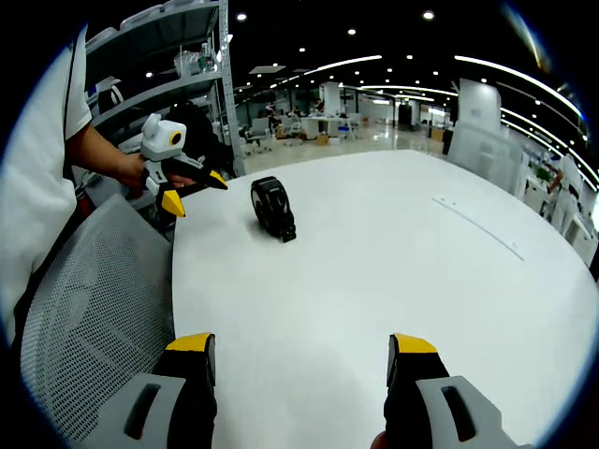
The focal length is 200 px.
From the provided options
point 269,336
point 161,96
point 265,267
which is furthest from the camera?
point 161,96

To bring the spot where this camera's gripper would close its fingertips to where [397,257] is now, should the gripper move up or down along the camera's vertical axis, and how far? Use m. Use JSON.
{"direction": "up", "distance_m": 0.034}

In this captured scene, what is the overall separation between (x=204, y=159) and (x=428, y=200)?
1.062 m

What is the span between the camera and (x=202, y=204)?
0.475 meters

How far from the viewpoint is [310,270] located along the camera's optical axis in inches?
10.02

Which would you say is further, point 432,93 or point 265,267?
point 432,93

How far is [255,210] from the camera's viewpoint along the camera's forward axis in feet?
1.197

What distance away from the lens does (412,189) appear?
43.0 centimetres

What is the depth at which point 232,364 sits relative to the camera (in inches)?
5.99

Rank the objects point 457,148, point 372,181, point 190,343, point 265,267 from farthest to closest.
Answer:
point 457,148, point 372,181, point 265,267, point 190,343

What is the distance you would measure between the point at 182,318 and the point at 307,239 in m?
0.215

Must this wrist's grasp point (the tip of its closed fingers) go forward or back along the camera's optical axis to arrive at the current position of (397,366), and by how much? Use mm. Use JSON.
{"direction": "back", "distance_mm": 60}

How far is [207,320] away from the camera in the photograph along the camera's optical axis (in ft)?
0.642

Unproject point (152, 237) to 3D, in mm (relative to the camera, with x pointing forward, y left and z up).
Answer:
(295, 282, 1)

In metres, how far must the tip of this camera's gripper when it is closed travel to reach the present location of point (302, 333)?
0.063

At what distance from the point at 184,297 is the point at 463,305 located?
0.358 metres

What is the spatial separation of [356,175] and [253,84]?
6.206 m

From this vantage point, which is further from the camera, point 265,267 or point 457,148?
point 457,148

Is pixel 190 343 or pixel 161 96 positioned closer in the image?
pixel 190 343

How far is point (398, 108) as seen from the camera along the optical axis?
14.816 feet

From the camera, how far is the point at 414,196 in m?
0.397

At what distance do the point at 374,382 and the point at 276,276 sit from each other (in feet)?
0.565

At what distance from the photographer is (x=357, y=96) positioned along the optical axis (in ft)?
15.516

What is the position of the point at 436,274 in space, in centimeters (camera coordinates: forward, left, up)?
(21.5, -17.7, -4.9)

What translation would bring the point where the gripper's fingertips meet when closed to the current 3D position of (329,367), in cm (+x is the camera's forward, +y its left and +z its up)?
(2.3, -2.1, -5.3)

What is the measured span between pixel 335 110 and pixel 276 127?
1.849 metres

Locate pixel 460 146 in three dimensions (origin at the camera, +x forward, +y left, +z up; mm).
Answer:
(736, -858, 497)
